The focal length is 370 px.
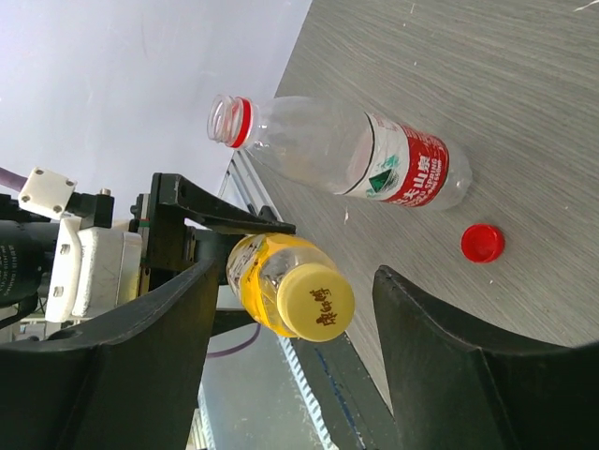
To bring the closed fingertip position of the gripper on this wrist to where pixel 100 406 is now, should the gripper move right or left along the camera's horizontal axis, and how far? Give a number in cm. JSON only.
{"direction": "left", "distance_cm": 3.3}

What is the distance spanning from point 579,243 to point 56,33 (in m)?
0.70

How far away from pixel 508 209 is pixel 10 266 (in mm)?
341

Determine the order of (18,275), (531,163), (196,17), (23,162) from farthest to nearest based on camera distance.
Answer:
(23,162) → (196,17) → (531,163) → (18,275)

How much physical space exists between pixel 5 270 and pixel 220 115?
0.483 feet

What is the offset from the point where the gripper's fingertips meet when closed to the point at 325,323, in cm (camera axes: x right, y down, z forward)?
(1.3, 2.3, 0.2)

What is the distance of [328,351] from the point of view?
0.46 meters

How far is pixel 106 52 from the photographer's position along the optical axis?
585 mm

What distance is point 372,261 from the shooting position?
1.351 feet

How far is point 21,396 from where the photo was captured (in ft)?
0.16

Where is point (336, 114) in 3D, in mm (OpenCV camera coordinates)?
(23, -72, 240)

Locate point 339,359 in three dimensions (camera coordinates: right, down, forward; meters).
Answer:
(0.046, 0.162, 0.439)

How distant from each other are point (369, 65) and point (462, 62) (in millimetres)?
137

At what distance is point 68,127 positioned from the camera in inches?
25.13

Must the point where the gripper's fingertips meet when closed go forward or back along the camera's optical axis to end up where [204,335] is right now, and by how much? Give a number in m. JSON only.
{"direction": "back", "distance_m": 0.023}

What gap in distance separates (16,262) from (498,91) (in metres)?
0.37

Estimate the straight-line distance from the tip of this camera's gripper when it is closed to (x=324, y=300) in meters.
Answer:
0.02

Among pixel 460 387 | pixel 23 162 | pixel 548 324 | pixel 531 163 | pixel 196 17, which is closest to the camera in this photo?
pixel 460 387

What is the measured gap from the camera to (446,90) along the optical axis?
35.1 cm

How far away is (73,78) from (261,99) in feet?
1.06

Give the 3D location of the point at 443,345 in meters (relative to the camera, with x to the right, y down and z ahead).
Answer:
(0.029, 0.025, 0.074)

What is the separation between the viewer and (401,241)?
1.245ft

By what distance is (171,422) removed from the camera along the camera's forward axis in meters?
0.10

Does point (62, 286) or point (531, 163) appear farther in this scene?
point (531, 163)

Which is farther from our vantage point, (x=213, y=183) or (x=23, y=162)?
(x=213, y=183)

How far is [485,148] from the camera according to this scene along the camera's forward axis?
312 millimetres

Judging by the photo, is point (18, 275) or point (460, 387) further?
point (18, 275)
